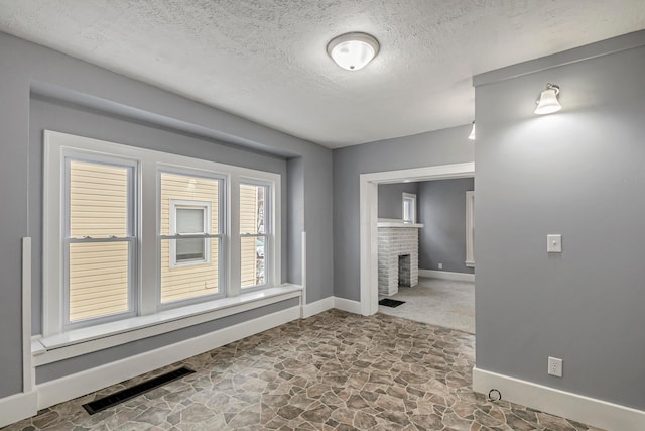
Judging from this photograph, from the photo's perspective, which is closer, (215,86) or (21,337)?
(21,337)

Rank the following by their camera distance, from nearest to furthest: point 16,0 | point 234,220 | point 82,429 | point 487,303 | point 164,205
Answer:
point 16,0
point 82,429
point 487,303
point 164,205
point 234,220

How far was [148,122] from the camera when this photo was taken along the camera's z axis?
3.02 metres

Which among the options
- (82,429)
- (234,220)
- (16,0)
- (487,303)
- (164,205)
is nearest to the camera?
(16,0)

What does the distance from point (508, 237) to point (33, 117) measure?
12.3 ft

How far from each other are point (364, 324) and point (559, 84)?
331 centimetres

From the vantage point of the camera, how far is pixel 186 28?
1.94 m

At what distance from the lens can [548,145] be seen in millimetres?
2275

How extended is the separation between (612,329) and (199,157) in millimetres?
3848

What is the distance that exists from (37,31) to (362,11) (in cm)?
205

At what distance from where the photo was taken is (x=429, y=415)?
224 centimetres

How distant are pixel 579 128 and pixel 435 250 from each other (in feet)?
19.8

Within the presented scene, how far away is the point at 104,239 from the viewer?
2.82 meters

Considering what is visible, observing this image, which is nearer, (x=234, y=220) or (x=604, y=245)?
(x=604, y=245)

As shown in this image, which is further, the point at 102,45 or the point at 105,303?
the point at 105,303

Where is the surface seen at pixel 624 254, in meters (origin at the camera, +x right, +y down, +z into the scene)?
(1.96, 0.26, 2.03)

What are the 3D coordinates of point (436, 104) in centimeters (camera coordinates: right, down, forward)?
(114, -111, 313)

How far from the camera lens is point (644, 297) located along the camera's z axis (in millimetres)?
1971

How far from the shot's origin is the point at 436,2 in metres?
1.71

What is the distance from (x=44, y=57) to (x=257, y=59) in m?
1.45

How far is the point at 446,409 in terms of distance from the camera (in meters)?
2.31

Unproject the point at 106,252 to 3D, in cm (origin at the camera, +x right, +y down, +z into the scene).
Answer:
(-198, 34, 286)

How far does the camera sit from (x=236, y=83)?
268cm
